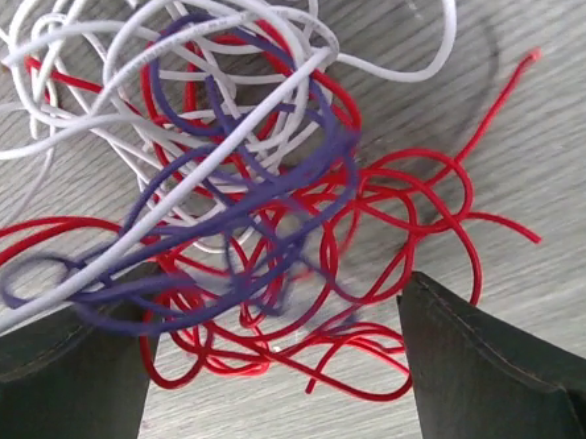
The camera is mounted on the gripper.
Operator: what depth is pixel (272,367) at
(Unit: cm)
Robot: About 19.4 centimetres.
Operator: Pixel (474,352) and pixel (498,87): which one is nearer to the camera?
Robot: Pixel (474,352).
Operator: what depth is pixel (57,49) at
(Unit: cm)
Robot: About 13.1 centimetres.
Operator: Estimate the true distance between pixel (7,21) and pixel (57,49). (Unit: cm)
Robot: About 1.7 centimetres.
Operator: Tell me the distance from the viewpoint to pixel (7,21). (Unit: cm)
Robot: About 13.3 centimetres.
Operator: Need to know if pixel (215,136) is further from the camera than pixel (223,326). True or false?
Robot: False.
